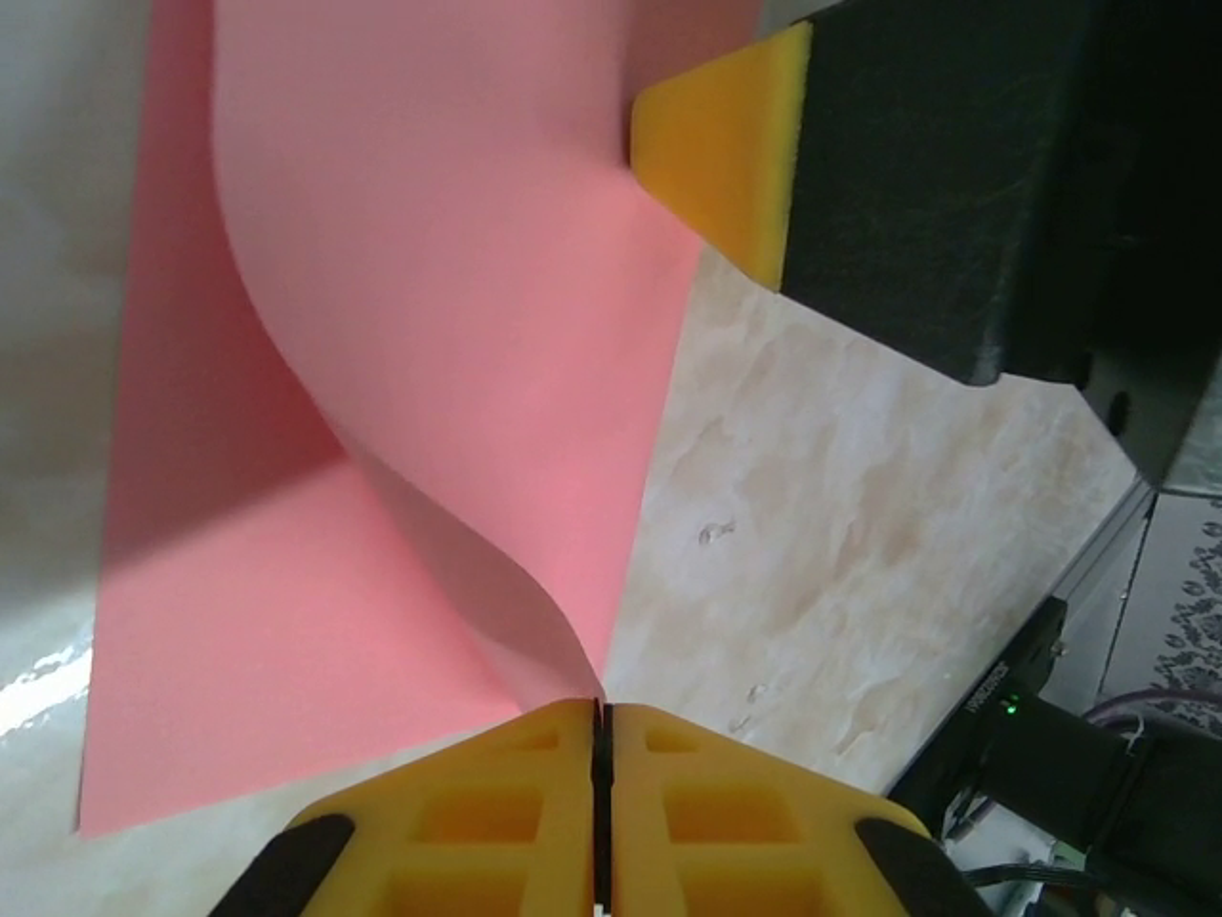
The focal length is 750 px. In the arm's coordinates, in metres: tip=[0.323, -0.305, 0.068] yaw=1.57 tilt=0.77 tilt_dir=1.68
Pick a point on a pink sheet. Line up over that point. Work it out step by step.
Pink sheet: pixel (461, 268)
Where the gripper would land: (393, 582)
Gap right in the image ≈ 0.016 m
Gap up in the image ≈ 0.052 m
Image right, in the arm's axes = (cos(yaw), sin(yaw)) = (cos(1.57), sin(1.57)) = (0.001, 1.000)
Image up, in the arm's axes = (-sin(yaw), cos(yaw)) = (-1.000, 0.001)
Move = gap right · image right + gap up · image up = 0.016 · (0.001, 1.000) + 0.052 · (-1.000, 0.001) = (-0.052, 0.016) m
Target = tip + move = (0.323, -0.305) + (-0.052, 0.016) = (0.271, -0.289) m
Distance to move = √((-0.052)² + 0.016²) = 0.054 m
Lined up already (within 0.02 m)? 0.054 ≥ 0.02, so no
